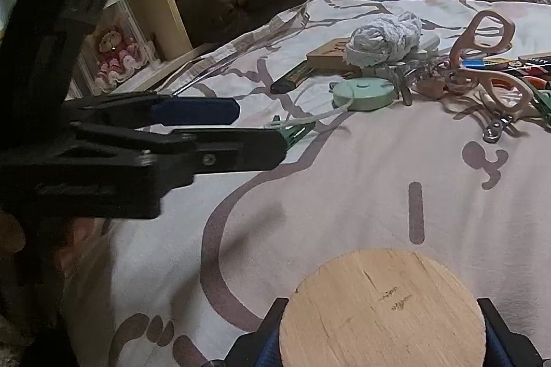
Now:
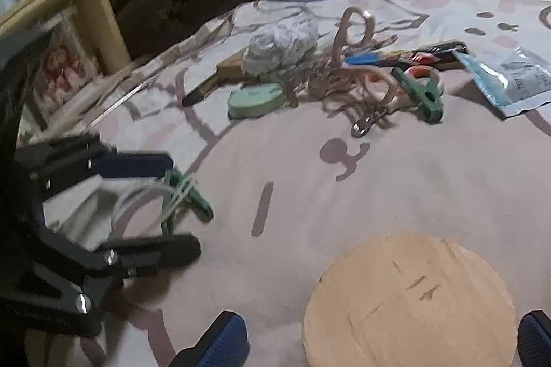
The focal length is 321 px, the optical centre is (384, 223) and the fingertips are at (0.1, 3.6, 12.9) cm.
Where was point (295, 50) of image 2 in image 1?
[403, 46]
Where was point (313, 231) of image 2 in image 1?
[477, 244]
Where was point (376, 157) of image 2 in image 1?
[518, 166]
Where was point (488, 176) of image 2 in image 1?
out of view
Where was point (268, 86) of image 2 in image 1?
[375, 80]
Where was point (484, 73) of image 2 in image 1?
out of view
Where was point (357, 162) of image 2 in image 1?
[499, 170]
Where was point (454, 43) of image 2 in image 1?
out of view
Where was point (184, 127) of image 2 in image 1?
[283, 114]
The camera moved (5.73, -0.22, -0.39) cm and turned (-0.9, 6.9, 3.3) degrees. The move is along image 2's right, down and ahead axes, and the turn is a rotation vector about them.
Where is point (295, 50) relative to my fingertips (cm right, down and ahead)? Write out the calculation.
Same point in image 1: (403, 46)
Lens distortion: too large to triangulate
Depth ~ 24.8 cm
Right of the camera ~ -7.9 cm
Down from the camera ~ -15.4 cm
Offset = (right, down, depth) - fingertips = (-7.9, -15.4, 24.8) - (0.1, 3.6, 12.9) = (-8.0, -19.0, 11.9) cm
Between the fingers? no
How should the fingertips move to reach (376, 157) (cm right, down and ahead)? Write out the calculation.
Same point in image 1: (518, 166)
Lens distortion: too large to triangulate
Depth ~ 17.4 cm
Right of the camera = (x - centre x) * depth / focal length = (376 - 384) * 17.4 / 321 = -0.4 cm
Down from the camera = (y - centre y) * depth / focal length = (157 - 223) * 17.4 / 321 = -3.6 cm
Offset = (right, down, depth) - fingertips = (-0.4, -3.6, 17.4) - (0.1, 3.6, 12.9) = (-0.5, -7.2, 4.5) cm
Between the fingers? no
